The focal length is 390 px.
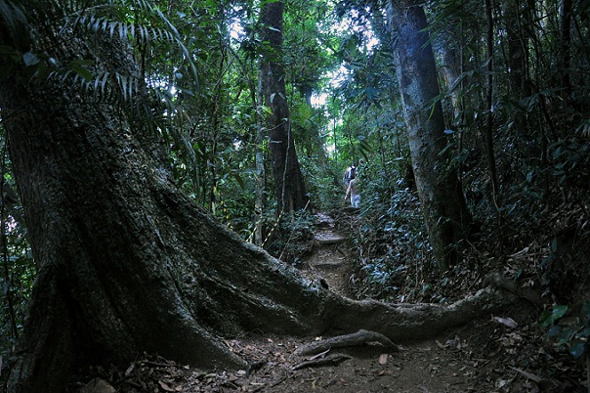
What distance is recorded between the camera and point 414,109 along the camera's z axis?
4695 mm

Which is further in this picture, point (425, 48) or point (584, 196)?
point (425, 48)

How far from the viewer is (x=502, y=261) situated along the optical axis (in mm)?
3727

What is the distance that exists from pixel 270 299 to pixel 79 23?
262cm

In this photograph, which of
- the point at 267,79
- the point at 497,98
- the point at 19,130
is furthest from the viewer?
the point at 267,79

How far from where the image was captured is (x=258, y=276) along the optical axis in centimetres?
363

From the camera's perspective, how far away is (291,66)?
746 centimetres

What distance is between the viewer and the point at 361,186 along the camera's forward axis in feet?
32.0

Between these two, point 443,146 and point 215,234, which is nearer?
point 215,234

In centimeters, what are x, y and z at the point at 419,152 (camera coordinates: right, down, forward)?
(147, -53, 465)

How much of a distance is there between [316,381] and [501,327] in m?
1.58

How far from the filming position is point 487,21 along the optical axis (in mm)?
3549

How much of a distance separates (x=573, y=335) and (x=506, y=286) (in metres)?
1.33

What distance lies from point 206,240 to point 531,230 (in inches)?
115

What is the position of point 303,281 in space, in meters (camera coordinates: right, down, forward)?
(0.08, 0.79, 3.70)

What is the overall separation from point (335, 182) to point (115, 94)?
12.7 meters

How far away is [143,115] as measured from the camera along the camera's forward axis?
10.2ft

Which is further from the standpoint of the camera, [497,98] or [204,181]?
[204,181]

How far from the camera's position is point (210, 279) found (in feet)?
11.3

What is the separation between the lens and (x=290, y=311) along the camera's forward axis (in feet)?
11.7

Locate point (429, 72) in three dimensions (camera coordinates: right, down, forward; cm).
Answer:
(160, -147, 470)

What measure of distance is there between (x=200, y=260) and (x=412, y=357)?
2009mm

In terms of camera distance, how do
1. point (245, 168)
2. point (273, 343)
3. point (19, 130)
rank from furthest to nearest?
point (245, 168)
point (273, 343)
point (19, 130)
